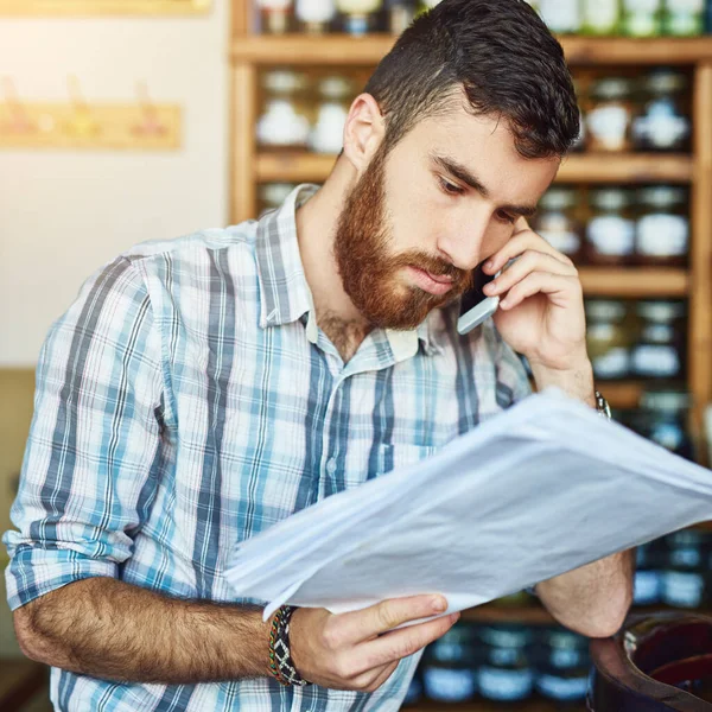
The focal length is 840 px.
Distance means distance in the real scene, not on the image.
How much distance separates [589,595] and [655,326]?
111 cm

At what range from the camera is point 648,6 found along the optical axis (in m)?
1.94

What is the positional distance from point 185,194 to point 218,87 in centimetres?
29

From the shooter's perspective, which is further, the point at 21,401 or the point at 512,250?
the point at 21,401

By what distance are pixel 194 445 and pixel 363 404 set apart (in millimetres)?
226

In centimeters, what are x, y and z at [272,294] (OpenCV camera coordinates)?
(-10, -8, 103)

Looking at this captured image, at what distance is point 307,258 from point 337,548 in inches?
22.6

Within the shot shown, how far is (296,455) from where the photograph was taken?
1.01 m

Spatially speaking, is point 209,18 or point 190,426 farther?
point 209,18

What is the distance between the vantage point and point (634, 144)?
201 centimetres

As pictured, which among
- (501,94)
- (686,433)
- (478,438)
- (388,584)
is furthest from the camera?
(686,433)

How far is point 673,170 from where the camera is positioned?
1.94m

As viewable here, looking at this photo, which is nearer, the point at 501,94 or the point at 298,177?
the point at 501,94

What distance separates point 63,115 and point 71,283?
43 centimetres

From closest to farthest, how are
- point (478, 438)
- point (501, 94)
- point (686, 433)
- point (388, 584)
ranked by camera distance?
point (478, 438) → point (388, 584) → point (501, 94) → point (686, 433)

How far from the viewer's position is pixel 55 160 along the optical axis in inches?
86.0

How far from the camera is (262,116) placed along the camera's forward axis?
2018 mm

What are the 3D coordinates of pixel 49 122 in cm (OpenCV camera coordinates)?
(-80, -60, 217)

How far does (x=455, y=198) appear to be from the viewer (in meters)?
0.95

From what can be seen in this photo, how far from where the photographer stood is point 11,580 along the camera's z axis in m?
0.87

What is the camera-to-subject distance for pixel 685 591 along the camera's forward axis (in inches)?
76.4

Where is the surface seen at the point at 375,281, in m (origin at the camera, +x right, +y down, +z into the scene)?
(0.02, -0.09, 1.00)

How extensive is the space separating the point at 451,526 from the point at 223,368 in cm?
47
